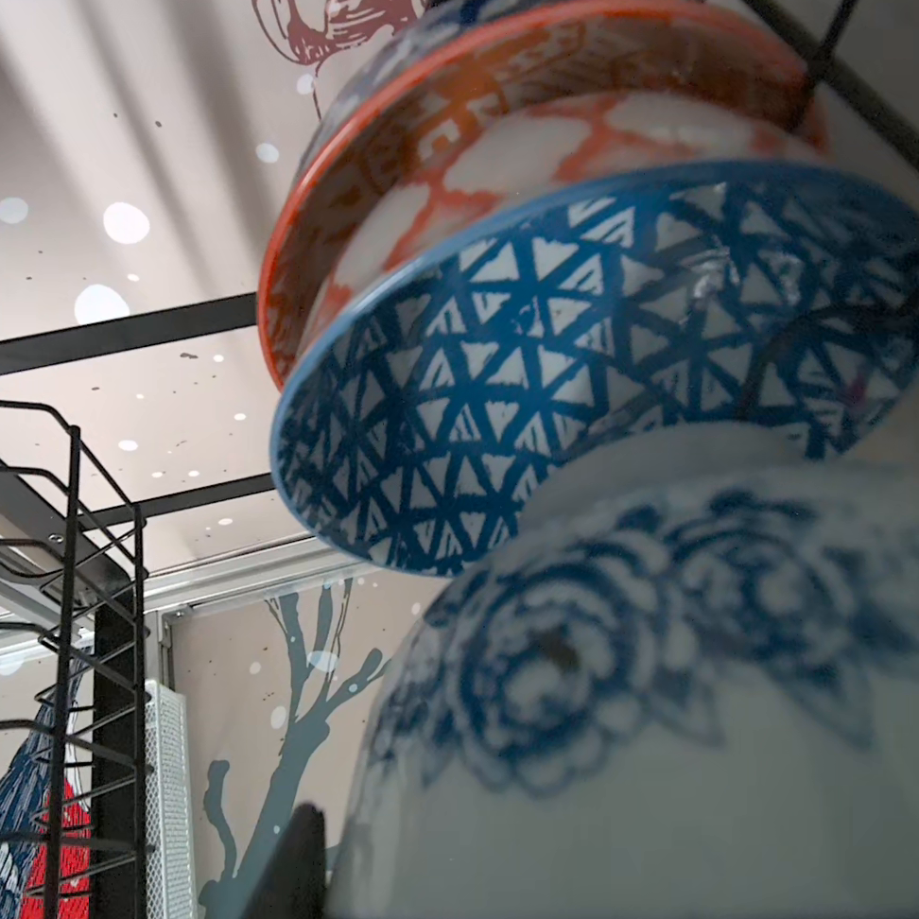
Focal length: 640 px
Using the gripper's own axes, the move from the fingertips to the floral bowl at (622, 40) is 0.035 metres right, 0.098 metres up and 0.048 metres forward.
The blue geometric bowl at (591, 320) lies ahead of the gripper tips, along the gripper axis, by 0.094 metres.
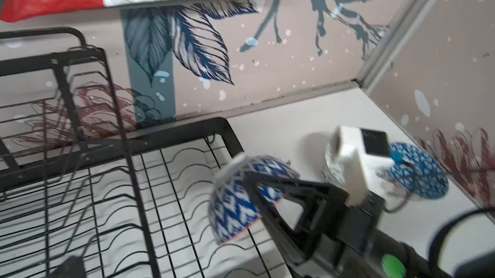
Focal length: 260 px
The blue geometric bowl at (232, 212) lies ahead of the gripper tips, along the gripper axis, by 0.125 metres.
